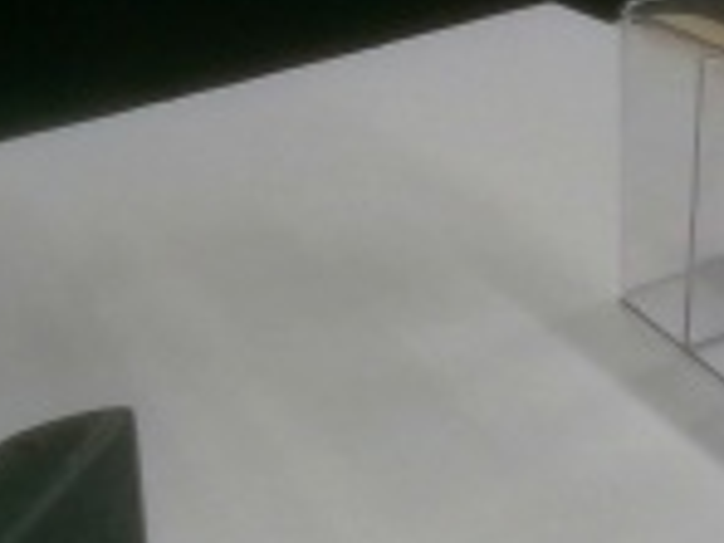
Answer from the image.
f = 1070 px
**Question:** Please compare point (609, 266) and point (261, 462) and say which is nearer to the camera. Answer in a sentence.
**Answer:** Point (261, 462) is nearer.

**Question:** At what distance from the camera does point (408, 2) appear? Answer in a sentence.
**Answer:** It's about 115.6 centimeters away.

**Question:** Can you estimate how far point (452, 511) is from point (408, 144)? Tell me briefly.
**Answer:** Close to 24.9 centimeters.

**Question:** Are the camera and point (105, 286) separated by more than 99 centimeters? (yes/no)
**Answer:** no

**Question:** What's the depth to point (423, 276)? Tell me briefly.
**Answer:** About 39.1 centimeters from the camera.

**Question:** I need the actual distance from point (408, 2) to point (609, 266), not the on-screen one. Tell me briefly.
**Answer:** Just about 82.2 centimeters.

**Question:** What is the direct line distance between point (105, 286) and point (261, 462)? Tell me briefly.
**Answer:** Straight line: 13.2 centimeters.

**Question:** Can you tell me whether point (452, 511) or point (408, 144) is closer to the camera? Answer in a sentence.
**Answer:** Point (452, 511) sits closer.

